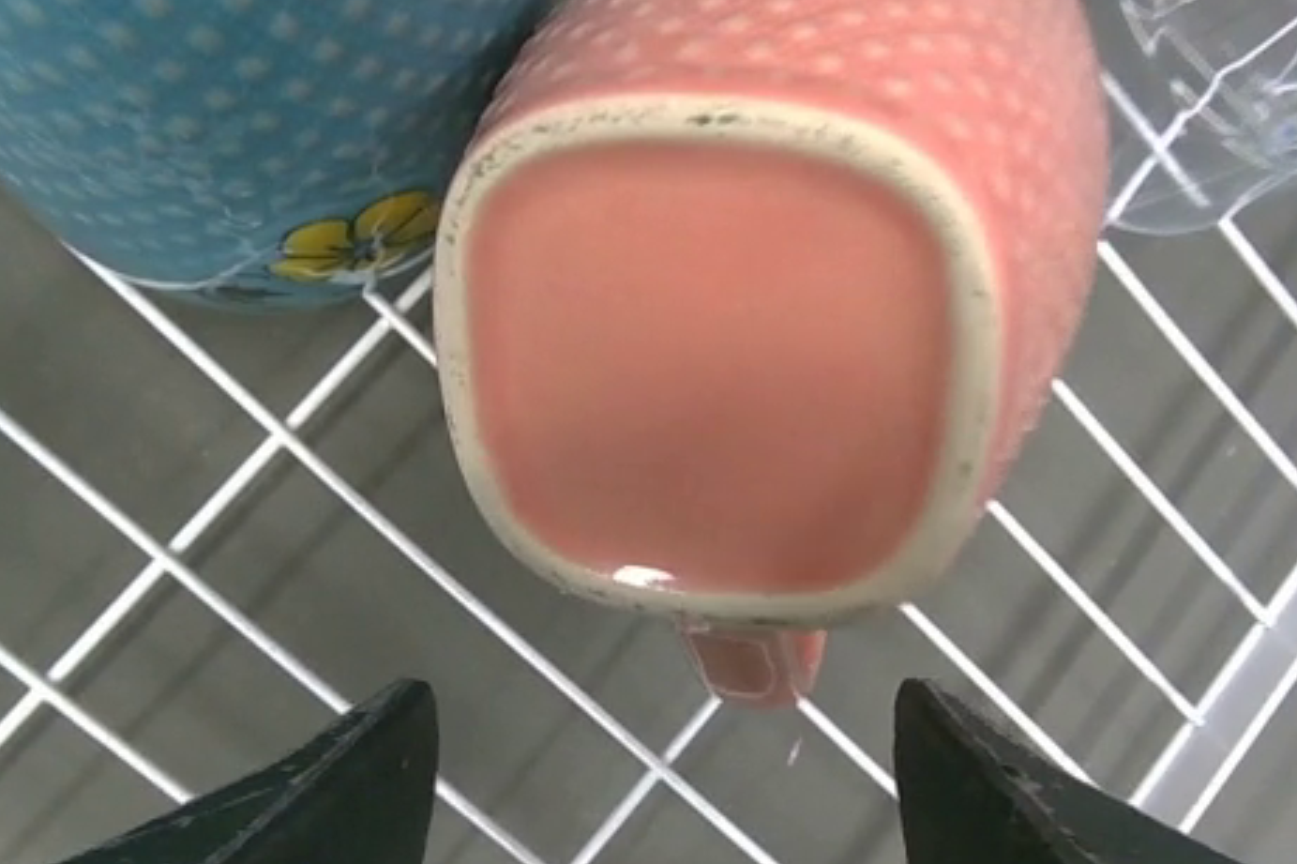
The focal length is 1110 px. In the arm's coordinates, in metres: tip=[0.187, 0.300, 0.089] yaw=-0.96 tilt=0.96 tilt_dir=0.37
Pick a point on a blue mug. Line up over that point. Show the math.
Blue mug: at (226, 74)
Where the gripper would land: (558, 674)
Gap right in the picture: about -0.055 m
Gap up in the picture: about 0.063 m
Picture right, in the arm's axes = (cos(yaw), sin(yaw)) = (cos(-0.96), sin(-0.96)) = (0.574, -0.819)
Picture up, in the arm's axes = (-sin(yaw), cos(yaw)) = (0.819, 0.574)
Move = gap right * picture right + gap up * picture up = -0.055 * (0.574, -0.819) + 0.063 * (0.819, 0.574) = (0.020, 0.081) m
New position = tip + move = (0.187, 0.300) + (0.020, 0.081) = (0.207, 0.381) m
Distance to move = sqrt(0.020^2 + 0.081^2) = 0.083 m
Lined up before moving (within 0.02 m)? 0.083 >= 0.02, so no
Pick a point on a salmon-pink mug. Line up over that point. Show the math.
Salmon-pink mug: at (777, 206)
Where the gripper would land: (558, 674)
Gap right in the picture: about -0.012 m, after correcting for the viewing angle (in raw pixels, the point is right of the landing spot)
Gap up in the picture: about 0.044 m
Picture right, in the arm's axes = (cos(yaw), sin(yaw)) = (cos(-0.96), sin(-0.96)) = (0.574, -0.819)
Picture up, in the arm's axes = (-sin(yaw), cos(yaw)) = (0.819, 0.574)
Move = gap right * picture right + gap up * picture up = -0.012 * (0.574, -0.819) + 0.044 * (0.819, 0.574) = (0.029, 0.035) m
New position = tip + move = (0.187, 0.300) + (0.029, 0.035) = (0.216, 0.335) m
Distance to move = sqrt(0.029^2 + 0.035^2) = 0.045 m
Lined up before moving (within 0.02 m)? 0.045 >= 0.02, so no
